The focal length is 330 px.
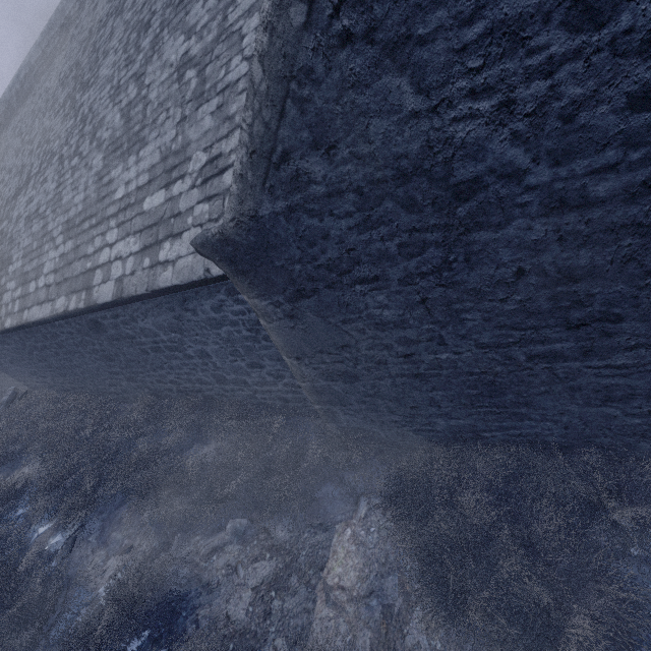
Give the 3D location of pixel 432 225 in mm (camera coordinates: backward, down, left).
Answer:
(-2227, -685, -734)

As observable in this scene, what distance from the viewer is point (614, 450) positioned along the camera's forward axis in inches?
117

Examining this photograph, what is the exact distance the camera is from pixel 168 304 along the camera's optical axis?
15.5ft

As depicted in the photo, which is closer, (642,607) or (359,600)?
(642,607)

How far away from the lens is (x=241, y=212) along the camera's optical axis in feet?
8.64

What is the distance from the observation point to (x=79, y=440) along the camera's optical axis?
7.16m

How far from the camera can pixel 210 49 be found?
427 cm

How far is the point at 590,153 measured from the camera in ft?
5.65

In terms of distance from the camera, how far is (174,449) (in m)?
6.05

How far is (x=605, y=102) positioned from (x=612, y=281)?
3.46 feet

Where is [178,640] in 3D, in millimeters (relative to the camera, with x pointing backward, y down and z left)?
(-3438, 3325, 1552)

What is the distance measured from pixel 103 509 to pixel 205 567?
112 inches

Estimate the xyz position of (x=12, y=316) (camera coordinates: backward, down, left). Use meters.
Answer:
(-7.49, -0.20, 7.20)

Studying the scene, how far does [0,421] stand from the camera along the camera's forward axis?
10.3m

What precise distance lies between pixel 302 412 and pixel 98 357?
505 centimetres

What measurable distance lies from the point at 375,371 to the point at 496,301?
1361 mm

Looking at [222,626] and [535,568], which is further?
[222,626]

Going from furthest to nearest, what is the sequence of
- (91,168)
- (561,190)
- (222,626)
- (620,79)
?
(91,168)
(222,626)
(561,190)
(620,79)

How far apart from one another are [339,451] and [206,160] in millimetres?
4040

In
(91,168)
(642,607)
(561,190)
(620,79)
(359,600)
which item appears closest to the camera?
(620,79)

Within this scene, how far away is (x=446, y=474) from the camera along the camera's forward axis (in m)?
3.43

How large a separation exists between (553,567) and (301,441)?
3165 mm

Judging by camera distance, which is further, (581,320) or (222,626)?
(222,626)
